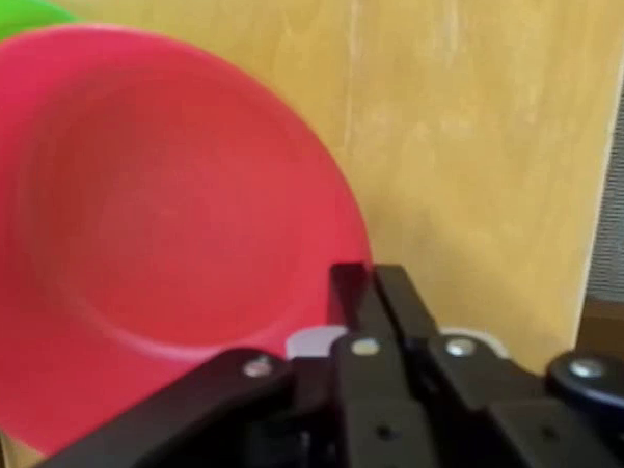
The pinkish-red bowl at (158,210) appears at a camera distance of 221 mm.
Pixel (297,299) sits 224 mm from the camera.
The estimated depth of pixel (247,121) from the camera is 206 mm.
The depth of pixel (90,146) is 210 mm.
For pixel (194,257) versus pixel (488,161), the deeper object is pixel (488,161).
